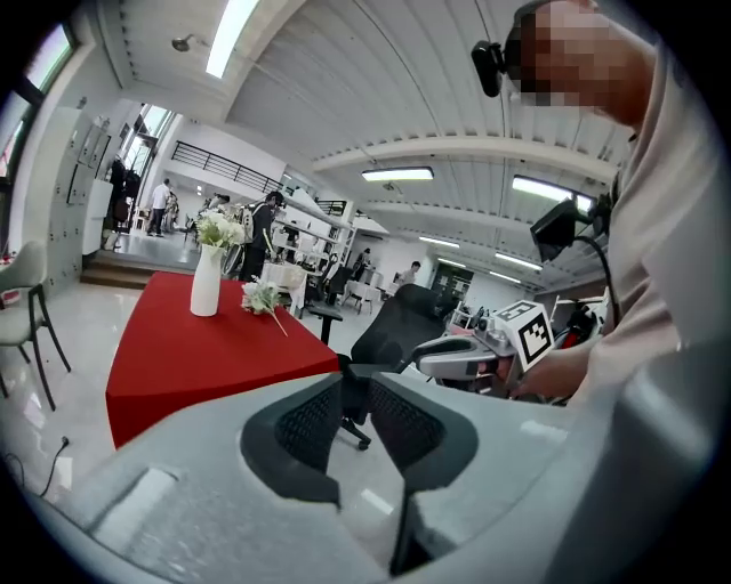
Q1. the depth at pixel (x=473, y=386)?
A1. 0.21 meters

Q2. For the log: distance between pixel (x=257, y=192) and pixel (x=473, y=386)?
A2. 9.57 meters

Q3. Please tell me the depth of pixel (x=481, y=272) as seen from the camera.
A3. 4.93 meters

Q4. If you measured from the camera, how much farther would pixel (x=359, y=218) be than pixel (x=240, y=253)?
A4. 3.71 meters

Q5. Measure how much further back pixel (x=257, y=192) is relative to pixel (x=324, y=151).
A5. 4.10 meters

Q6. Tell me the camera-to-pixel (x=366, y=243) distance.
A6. 5.70 meters

